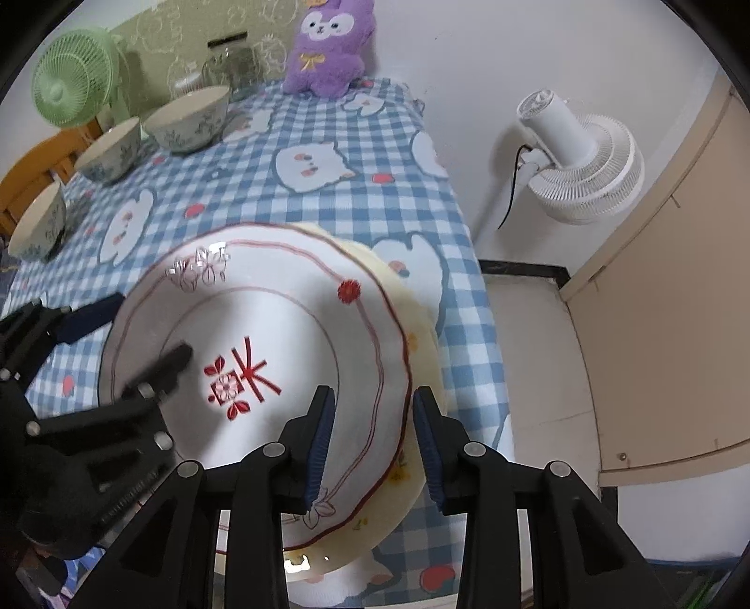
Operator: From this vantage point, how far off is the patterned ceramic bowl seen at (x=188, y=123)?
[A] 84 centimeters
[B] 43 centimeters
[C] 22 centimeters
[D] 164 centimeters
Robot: C
